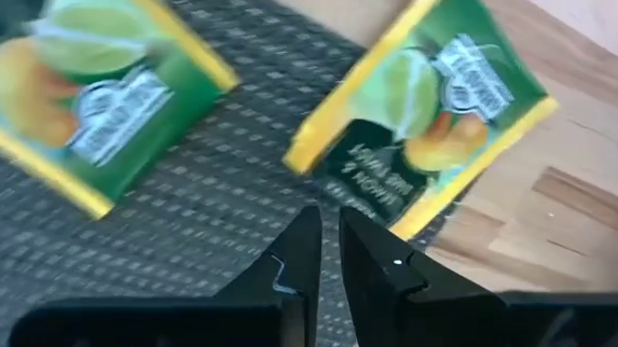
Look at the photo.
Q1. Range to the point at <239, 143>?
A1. 11.4 centimetres

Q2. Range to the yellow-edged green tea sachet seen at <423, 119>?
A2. 11.8 centimetres

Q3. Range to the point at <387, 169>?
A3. 12.4 centimetres

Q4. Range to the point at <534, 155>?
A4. 13.6 centimetres

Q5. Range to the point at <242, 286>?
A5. 6.0 centimetres

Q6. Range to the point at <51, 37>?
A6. 8.9 centimetres

